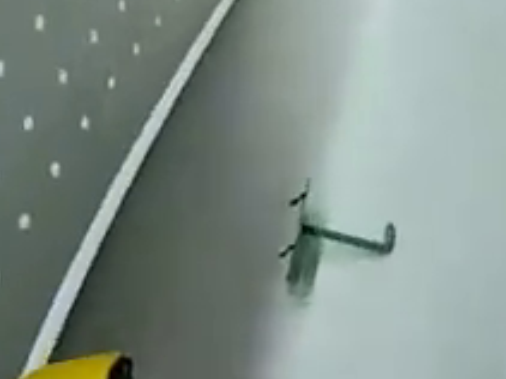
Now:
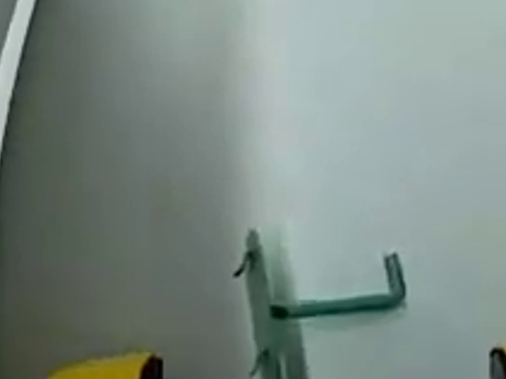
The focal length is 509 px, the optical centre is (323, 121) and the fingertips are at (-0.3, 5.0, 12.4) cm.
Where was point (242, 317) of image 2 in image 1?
[285, 230]
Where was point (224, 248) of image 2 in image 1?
[287, 188]
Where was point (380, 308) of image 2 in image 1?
[375, 250]
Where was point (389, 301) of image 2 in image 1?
[382, 248]
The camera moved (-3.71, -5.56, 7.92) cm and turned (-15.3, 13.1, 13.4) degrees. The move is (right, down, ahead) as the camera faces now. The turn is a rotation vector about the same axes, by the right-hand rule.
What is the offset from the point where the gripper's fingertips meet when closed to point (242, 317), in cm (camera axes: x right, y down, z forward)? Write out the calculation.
In image 1: (285, 230)
Lens distortion: significant, but it mostly cancels in the depth
Corrected for the turn = (285, 230) rotated by (15.3, -13.1, -13.4) degrees = (178, 114)
Disparity in y = 114 − 317 = -203 px
Pixels from centre = 114 − 121 = -7 px
Depth = (focal length × move down − pixels from centre × move ahead) / disparity = (509 × (-5.56) − (-7) × 7.92) / (-203) = (-2830.04 − (-55.44)) / (-203) = -2774.6 / (-203) = 13.7 cm
Right of the camera ≈ -2.3 cm
Down from the camera ≈ 5.6 cm
Offset = (right, down, depth) − fingertips = (-2.3, 5.6, 13.7) − (-0.3, 5.0, 12.4) = (-2.0, 0.6, 1.3) cm
If I closed now, would that point be between the fingertips? maybe
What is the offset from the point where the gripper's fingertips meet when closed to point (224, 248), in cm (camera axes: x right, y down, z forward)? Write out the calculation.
In image 1: (287, 188)
Lens distortion: small
Corrected for the turn = (287, 188) rotated by (15.3, -13.1, -13.4) degrees = (168, 73)
Disparity in y = 73 − 248 = -175 px
Pixels from centre = 73 − 121 = -48 px
Depth = (focal length × move down − pixels from centre × move ahead) / disparity = (509 × (-5.56) − (-48) × 7.92) / (-175) = (-2830.04 − (-380.16)) / (-175) = -2449.88 / (-175) = 14.0 cm
Right of the camera = (x − centre x) × depth / focal length = (224 − 323) × 14.0 / 509 = -2.7 cm
Down from the camera = (y − centre y) × depth / focal length = (248 − 121) × 14.0 / 509 = 3.5 cm
Offset = (right, down, depth) − fingertips = (-2.7, 3.5, 14.0) − (-0.3, 5.0, 12.4) = (-2.4, -1.5, 1.6) cm
If I closed now, would that point be between the fingertips? no
